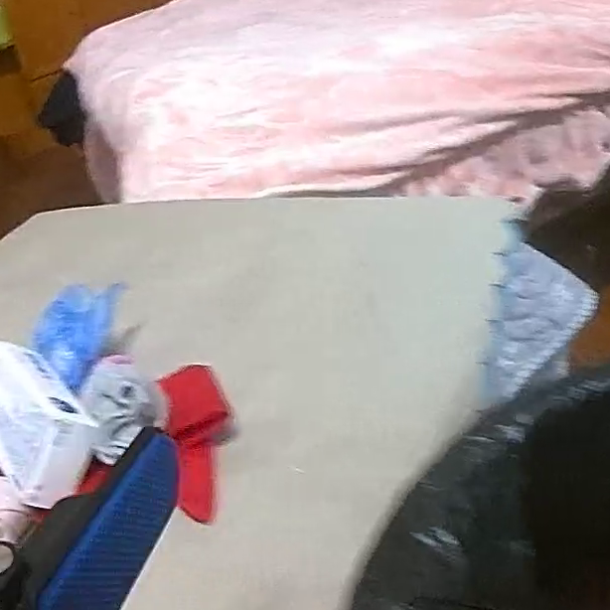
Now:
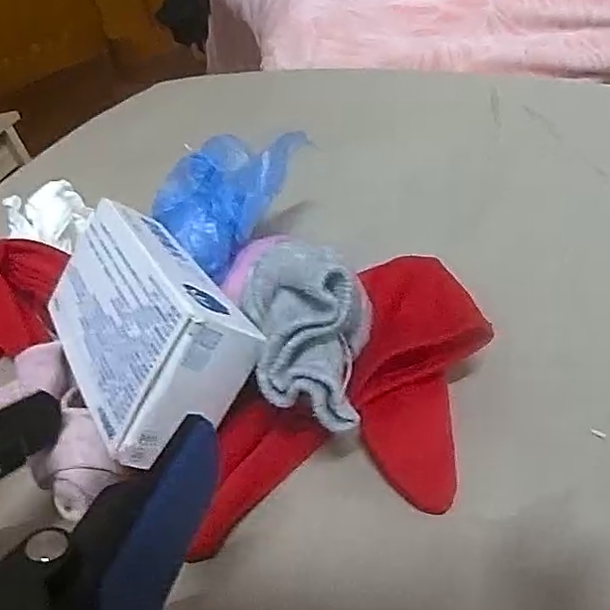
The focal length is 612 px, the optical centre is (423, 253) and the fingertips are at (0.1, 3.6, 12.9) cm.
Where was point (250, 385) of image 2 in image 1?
[94, 454]
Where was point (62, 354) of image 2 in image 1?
out of view
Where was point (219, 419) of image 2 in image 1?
[81, 474]
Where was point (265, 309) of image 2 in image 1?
[96, 408]
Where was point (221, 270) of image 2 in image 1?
[77, 383]
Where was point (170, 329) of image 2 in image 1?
[45, 425]
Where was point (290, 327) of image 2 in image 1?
[107, 419]
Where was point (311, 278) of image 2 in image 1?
[115, 389]
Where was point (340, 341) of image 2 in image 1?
[138, 426]
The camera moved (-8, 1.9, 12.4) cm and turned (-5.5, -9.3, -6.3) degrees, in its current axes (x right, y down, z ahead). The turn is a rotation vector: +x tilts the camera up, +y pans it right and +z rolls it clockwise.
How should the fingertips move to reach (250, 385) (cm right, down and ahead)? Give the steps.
In image 1: (94, 454)
Lens distortion: too large to triangulate
Depth by eye ≈ 19.6 cm
Right of the camera ≈ -5.8 cm
Down from the camera ≈ 4.4 cm
From the fingertips = (right, down, depth) − fingertips = (-5.8, 4.4, 19.6) − (0.1, 3.6, 12.9) = (-5.9, 0.8, 6.7) cm
Would the fingertips close on that exact spot? no
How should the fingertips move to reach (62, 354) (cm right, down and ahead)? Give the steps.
In image 1: out of view, so can't triangulate
Depth by eye ≈ 19.5 cm
Right of the camera ≈ -13.3 cm
Down from the camera ≈ 3.7 cm
From the fingertips = (right, down, depth) − fingertips = (-13.3, 3.7, 19.5) − (0.1, 3.6, 12.9) = (-13.4, 0.1, 6.6) cm
Would the fingertips close on that exact spot? no
